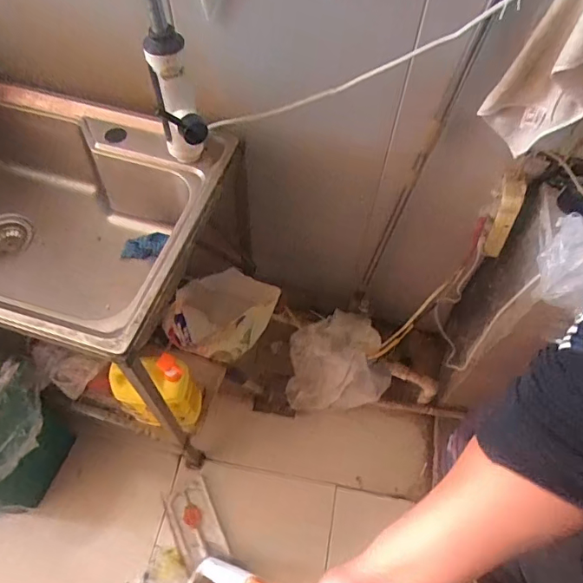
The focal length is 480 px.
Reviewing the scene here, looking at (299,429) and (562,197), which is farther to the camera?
(299,429)

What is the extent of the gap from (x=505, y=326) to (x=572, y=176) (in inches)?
11.98

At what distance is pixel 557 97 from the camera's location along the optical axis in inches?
27.77

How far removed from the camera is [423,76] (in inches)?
29.05

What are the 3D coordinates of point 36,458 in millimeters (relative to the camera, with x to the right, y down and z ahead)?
(-580, 381, 1098)

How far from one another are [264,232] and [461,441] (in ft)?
2.28

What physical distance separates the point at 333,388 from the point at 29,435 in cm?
72.0

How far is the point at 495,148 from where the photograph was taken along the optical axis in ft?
2.87

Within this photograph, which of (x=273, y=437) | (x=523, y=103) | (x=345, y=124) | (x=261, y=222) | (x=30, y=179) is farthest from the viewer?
(x=273, y=437)

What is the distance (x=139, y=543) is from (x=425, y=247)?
1015 millimetres

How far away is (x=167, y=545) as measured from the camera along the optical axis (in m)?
1.18

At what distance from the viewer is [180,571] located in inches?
45.36

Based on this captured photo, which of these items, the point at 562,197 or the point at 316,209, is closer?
the point at 562,197

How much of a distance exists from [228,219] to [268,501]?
75.3cm

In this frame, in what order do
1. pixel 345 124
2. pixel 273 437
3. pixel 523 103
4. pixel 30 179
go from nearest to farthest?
1. pixel 523 103
2. pixel 345 124
3. pixel 30 179
4. pixel 273 437

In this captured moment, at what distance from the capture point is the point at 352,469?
4.246ft

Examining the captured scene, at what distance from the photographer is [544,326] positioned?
2.991 ft

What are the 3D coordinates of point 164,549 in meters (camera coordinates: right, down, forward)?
(-0.310, 0.630, 1.175)

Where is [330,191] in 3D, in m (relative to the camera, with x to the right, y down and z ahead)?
(0.086, -0.223, 1.073)

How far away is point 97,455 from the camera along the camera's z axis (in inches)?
49.08

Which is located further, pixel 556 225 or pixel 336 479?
pixel 336 479

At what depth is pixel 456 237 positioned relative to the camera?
3.727 feet

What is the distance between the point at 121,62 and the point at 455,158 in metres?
0.68
